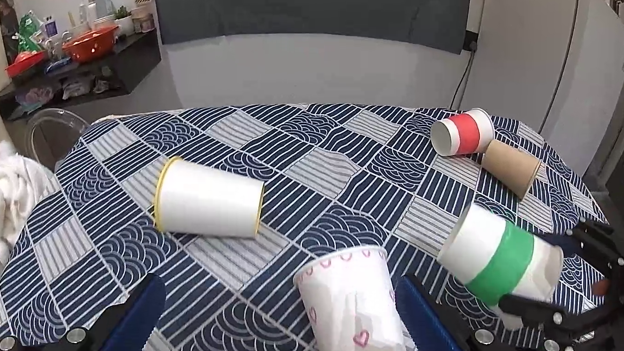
Suppose the yellow-lined cup at pixel (x=196, y=198) gets packed so it sits right over the brown cup at pixel (x=509, y=163). In the photo, does the yellow-lined cup at pixel (x=196, y=198) move right or left?
A: right B: left
A
The brown cup at pixel (x=509, y=163) lands on which side, left or right, if the image is flipped side-to-side?
A: right B: left
B
If the yellow-lined cup at pixel (x=196, y=198) were pushed directly toward the centre of the photo, which way would it move in the image, left or right?
A: left B: right
B
